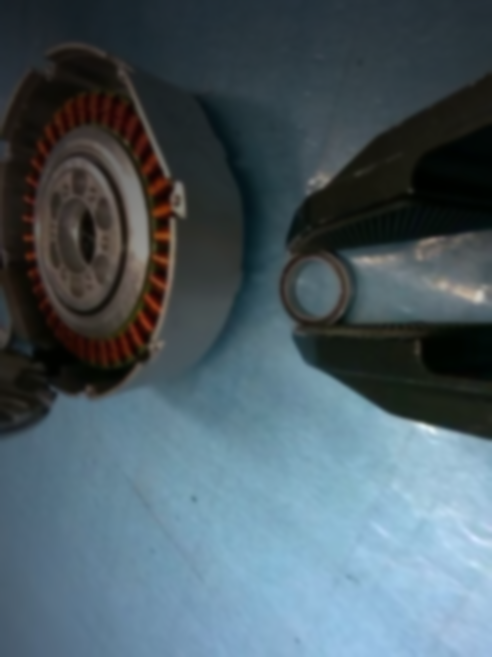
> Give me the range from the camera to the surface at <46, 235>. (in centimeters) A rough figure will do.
~13 cm
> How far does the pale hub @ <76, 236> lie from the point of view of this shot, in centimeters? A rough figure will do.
~13 cm
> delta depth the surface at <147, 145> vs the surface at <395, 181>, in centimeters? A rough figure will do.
~4 cm
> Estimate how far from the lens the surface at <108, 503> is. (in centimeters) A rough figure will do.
~18 cm
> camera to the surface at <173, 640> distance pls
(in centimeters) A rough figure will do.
~16 cm
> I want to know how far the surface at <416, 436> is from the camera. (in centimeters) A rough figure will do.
~10 cm
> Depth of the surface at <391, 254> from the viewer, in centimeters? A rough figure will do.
~10 cm
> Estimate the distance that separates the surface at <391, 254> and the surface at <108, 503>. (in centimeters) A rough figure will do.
~16 cm
